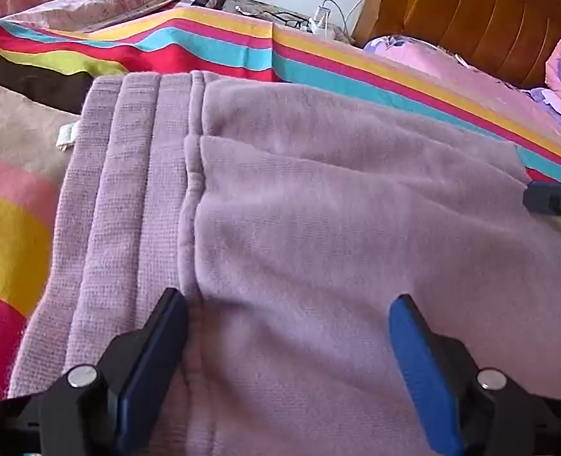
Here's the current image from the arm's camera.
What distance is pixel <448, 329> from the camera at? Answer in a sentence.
The depth is 13.0 cm.
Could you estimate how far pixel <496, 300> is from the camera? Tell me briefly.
Roughly 14.8 cm from the viewpoint.
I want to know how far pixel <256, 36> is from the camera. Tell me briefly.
Depth: 40.9 cm.
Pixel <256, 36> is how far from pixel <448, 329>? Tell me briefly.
Roughly 38.7 cm.
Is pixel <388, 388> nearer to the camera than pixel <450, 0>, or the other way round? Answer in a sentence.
Pixel <388, 388> is closest.
